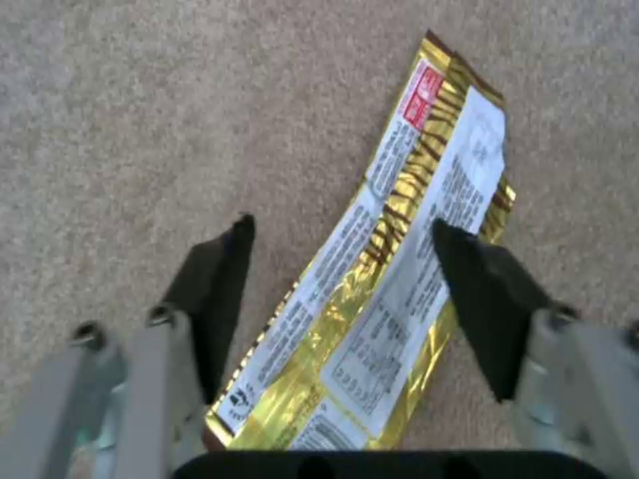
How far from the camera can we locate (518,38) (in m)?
0.194

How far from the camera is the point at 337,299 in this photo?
0.157m

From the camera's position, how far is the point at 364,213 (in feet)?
0.535

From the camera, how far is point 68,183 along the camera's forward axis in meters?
0.183

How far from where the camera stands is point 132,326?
171 millimetres

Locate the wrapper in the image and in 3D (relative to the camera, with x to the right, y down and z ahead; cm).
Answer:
[386,265], at (3.2, 1.0, 15.9)

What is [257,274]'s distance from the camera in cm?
17.3

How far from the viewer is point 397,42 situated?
0.630 ft

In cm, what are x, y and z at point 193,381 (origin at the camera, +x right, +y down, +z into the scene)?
(-3.2, 2.7, 8.1)

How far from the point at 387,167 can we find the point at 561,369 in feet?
0.349

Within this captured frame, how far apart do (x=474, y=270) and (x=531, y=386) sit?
3.1 cm

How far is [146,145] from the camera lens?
7.29 inches

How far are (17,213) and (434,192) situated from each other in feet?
0.743

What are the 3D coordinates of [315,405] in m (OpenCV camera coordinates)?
(-0.002, 0.058, 0.152)

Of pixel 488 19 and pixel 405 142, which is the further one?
pixel 488 19

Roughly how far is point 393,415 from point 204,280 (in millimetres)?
108
